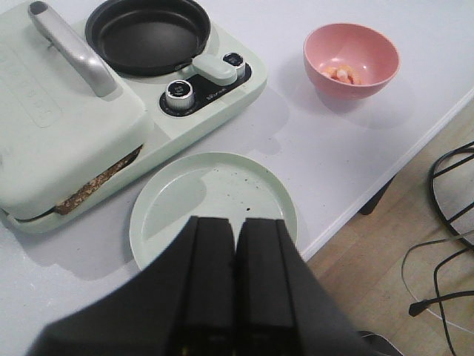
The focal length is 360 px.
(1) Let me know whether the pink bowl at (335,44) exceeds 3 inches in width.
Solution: yes
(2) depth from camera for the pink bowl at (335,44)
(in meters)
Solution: approximately 0.564 meters
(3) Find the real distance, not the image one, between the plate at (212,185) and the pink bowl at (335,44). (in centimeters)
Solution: approximately 30.0 centimeters
